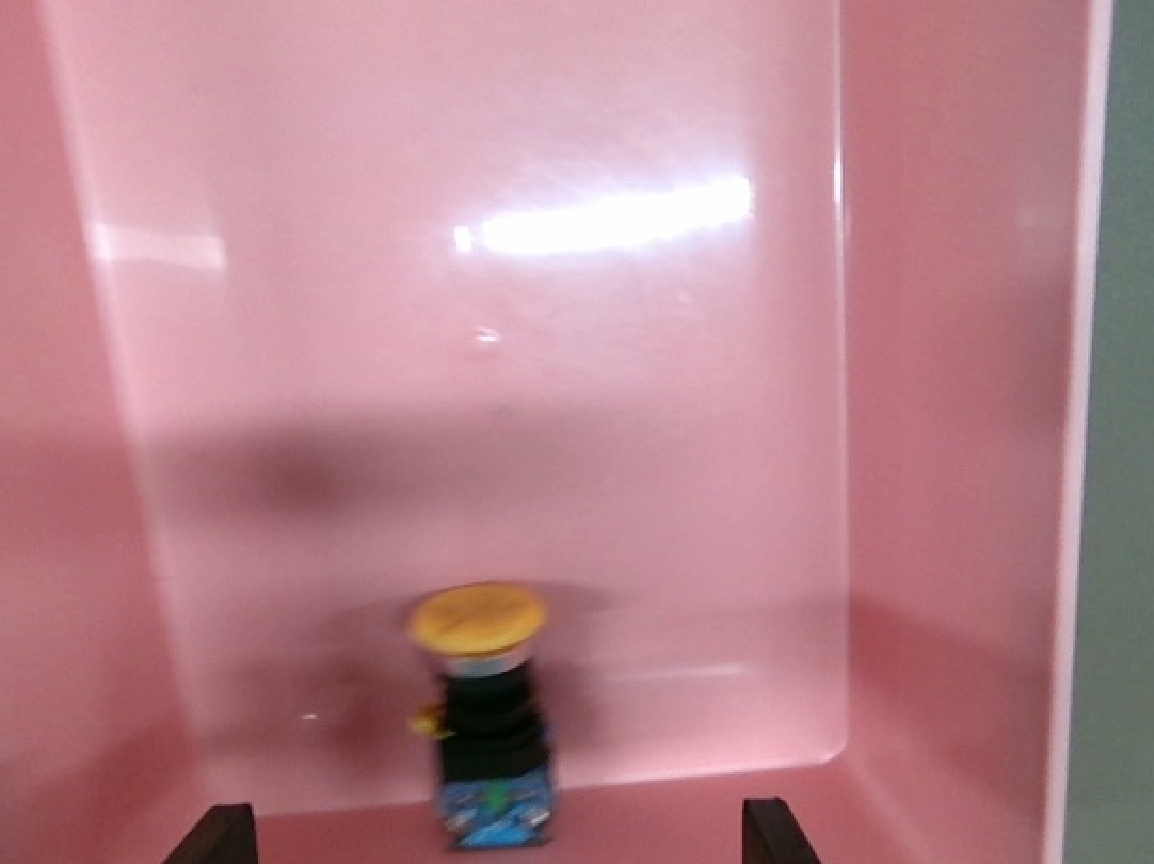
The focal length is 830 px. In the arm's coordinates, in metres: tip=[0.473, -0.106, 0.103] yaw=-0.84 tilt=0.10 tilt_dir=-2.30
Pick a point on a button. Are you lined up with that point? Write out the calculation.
Button: at (489, 743)
Spot straight below the gripper: (511, 667)
Offset right in the picture ≈ -0.007 m
Offset up in the picture ≈ -0.024 m
Picture right, in the arm's axes = (cos(yaw), sin(yaw)) = (cos(-0.84), sin(-0.84)) = (0.667, -0.745)
Picture up, in the arm's axes = (-sin(yaw), cos(yaw)) = (0.745, 0.667)
Move = offset right × picture right + offset up × picture up = -0.007 × (0.667, -0.745) + (-0.024) × (0.745, 0.667) = (-0.023, -0.011) m
Goal = tip + move = (0.473, -0.106) + (-0.023, -0.011) = (0.450, -0.117) m
Distance to move = √((-0.023)² + (-0.011)²) = 0.025 m
Lined up (within 0.02 m)? 0.025 ≥ 0.02, so no
